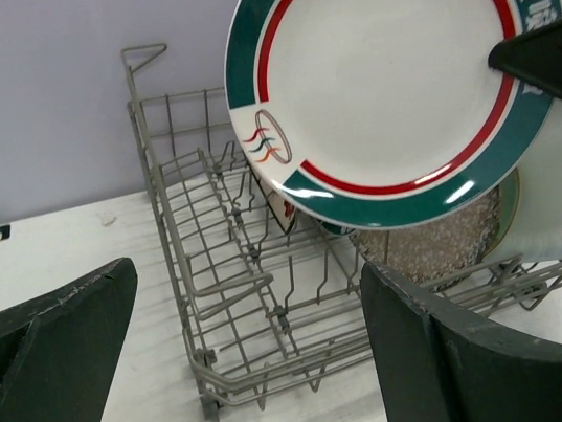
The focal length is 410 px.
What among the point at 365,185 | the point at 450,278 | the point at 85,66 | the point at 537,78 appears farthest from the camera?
the point at 85,66

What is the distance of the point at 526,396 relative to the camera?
56 millimetres

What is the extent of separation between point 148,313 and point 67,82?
33.4cm

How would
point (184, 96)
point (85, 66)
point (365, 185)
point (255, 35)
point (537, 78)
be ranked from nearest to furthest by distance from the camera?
point (537, 78)
point (255, 35)
point (365, 185)
point (85, 66)
point (184, 96)

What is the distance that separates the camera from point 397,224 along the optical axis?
0.285 metres

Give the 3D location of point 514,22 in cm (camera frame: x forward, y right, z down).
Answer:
(24.6, 13.5, -10.9)

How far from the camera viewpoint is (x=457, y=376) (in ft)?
0.247

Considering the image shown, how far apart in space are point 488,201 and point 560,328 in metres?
0.285

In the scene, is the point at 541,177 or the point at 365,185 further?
the point at 541,177

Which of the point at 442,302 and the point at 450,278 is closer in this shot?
the point at 442,302

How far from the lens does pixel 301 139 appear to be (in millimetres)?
294

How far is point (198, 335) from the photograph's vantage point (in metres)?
0.507

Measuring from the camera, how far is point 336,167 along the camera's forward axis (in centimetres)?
29.6

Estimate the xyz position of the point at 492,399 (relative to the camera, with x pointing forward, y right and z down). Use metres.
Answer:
(0.064, 0.033, 0.029)

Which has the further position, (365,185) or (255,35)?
(365,185)

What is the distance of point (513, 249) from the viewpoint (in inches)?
20.53

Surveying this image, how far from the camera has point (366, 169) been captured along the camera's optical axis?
11.52 inches

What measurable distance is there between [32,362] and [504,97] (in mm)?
277

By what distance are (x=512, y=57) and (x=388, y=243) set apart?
333 mm

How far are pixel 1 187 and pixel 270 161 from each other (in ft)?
1.724

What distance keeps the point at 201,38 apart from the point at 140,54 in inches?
3.52

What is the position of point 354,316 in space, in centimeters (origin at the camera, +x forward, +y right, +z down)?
(54.7, 9.7, 14.0)

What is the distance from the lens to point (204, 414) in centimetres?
45.1
